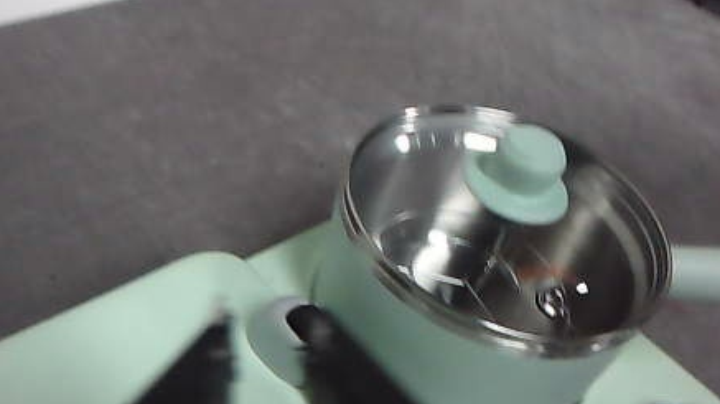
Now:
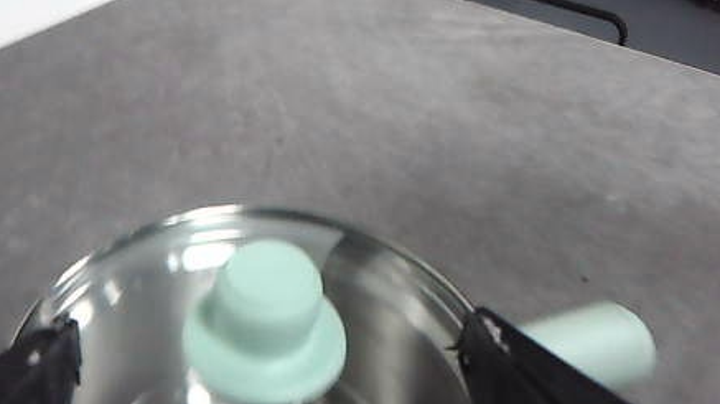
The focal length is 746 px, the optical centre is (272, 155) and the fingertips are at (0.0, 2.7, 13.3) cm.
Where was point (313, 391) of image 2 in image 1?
[539, 222]
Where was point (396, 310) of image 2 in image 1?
[591, 206]
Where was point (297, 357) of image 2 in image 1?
[537, 198]
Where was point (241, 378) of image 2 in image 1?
[499, 199]
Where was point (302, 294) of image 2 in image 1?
[555, 161]
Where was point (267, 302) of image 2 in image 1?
[530, 160]
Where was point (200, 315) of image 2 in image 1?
[476, 163]
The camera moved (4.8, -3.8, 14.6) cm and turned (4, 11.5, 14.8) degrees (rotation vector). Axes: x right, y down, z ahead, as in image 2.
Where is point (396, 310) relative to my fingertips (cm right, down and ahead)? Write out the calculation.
In image 1: (591, 206)
Lens distortion: small
Without the rotation = (591, 206) rotated by (-4, -11.5, -14.8) degrees = (437, 193)
Parallax in y = 193 - 310 = -117 px
Pixels from centre = 193 - 155 = 38 px
Depth = (focal length · move down - pixels from centre · move ahead) / parallax = (746 · (-3.8) - 38 · 14.6) / (-117) = (-2834.8 - 554.8) / (-117) = -3389.6 / (-117) = 29.0 cm
Right of the camera = (x - centre x) · depth / focal length = (396 - 272) · 29.0 / 746 = 4.8 cm
Down from the camera = (y - centre y) · depth / focal length = (310 - 155) · 29.0 / 746 = 6.0 cm
Offset = (right, down, depth) - fingertips = (4.8, 6.0, 29.0) - (0.0, 2.7, 13.3) = (4.8, 3.3, 15.7) cm
Is that point where the fingertips would close? no
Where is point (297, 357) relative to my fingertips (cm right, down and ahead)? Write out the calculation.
In image 1: (537, 198)
Lens distortion: small
Without the rotation = (537, 198) rotated by (-4, -11.5, -14.8) degrees = (388, 199)
Parallax in y = 199 - 357 = -158 px
Pixels from centre = 199 - 155 = 44 px
Depth = (focal length · move down - pixels from centre · move ahead) / parallax = (746 · (-3.8) - 44 · 14.6) / (-158) = (-2834.8 - 642.4) / (-158) = -3477.2 / (-158) = 22.0 cm
Right of the camera = (x - centre x) · depth / focal length = (297 - 272) · 22.0 / 746 = 0.7 cm
Down from the camera = (y - centre y) · depth / focal length = (357 - 155) · 22.0 / 746 = 6.0 cm
Offset = (right, down, depth) - fingertips = (0.7, 6.0, 22.0) - (0.0, 2.7, 13.3) = (0.7, 3.3, 8.7) cm
Is that point where the fingertips would close? no
